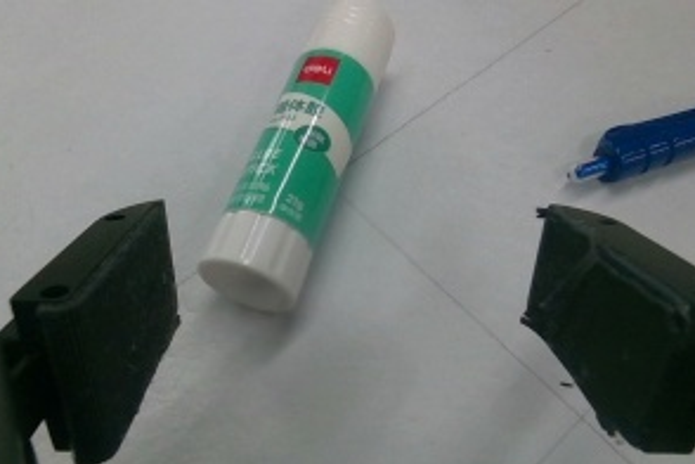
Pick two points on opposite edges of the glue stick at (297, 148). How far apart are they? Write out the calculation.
True size ≈ 2.4 cm
Edges: (260, 134), (346, 167)
Size in the image = √((346 − 260)² + (167 − 134)²) = 92 px
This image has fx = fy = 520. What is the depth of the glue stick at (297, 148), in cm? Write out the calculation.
Depth = focal length × true size ÷ size in the image = 520 × 2.4 ÷ 92 = 13.6 cm
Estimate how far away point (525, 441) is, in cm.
11.9
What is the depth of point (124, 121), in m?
0.17
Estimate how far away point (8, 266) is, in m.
0.14
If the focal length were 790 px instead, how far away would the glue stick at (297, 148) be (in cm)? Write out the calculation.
Depth = focal length × true size ÷ size in the image = 790 × 2.4 ÷ 92 = 20.6 cm
